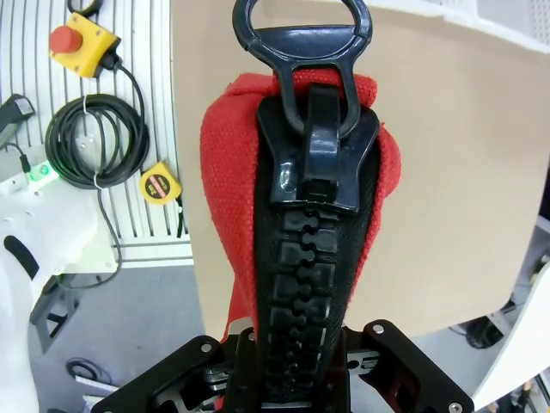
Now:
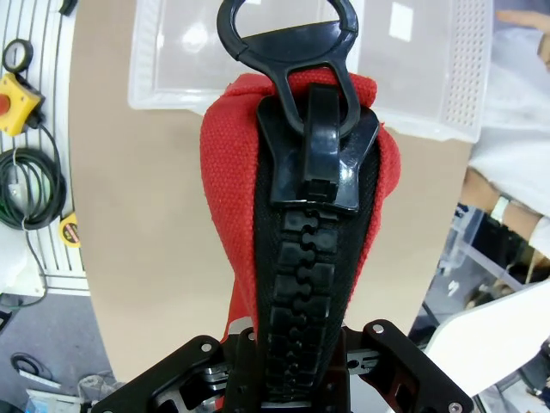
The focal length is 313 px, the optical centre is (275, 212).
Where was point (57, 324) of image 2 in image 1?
[117, 324]
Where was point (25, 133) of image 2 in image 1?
[96, 78]
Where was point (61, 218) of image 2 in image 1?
[142, 172]
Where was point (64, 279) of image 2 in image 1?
[142, 248]
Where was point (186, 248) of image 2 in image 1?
hidden
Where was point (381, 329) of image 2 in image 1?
on the gripper
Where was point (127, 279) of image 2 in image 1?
hidden
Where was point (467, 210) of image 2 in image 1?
hidden
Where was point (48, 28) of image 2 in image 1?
out of view
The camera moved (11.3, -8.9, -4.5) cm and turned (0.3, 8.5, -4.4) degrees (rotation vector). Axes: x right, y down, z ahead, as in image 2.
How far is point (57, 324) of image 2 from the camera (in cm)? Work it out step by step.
Same point in image 1: (117, 324)
Lens distortion: too large to triangulate
Estimated depth ≈ 138.8 cm
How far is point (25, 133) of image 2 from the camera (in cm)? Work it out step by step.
Same point in image 1: (96, 78)
Lens distortion: too large to triangulate
Estimated depth ≈ 39.7 cm
